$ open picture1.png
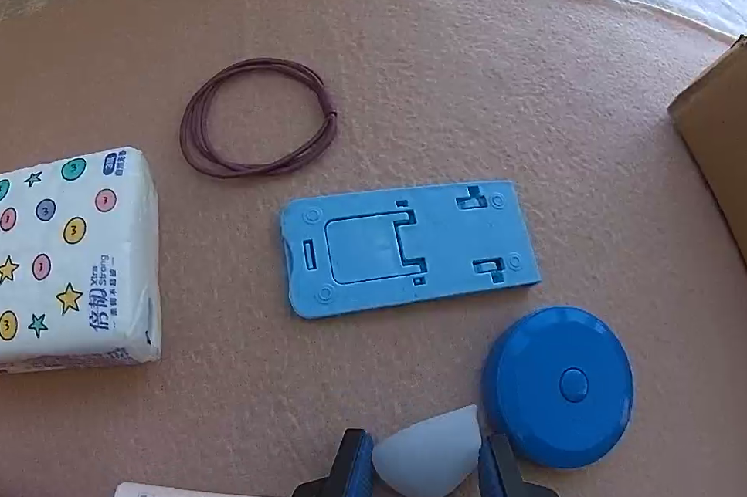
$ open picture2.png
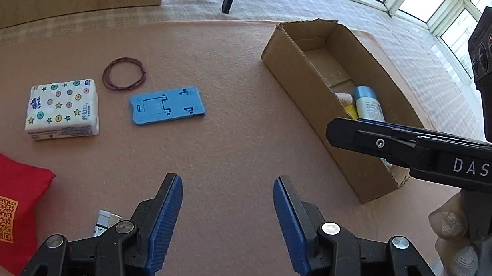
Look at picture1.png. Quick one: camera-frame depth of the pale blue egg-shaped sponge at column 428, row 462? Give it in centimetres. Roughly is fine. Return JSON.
{"value_cm": 12}
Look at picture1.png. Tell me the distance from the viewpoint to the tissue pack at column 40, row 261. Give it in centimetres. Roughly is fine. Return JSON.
{"value_cm": 9}
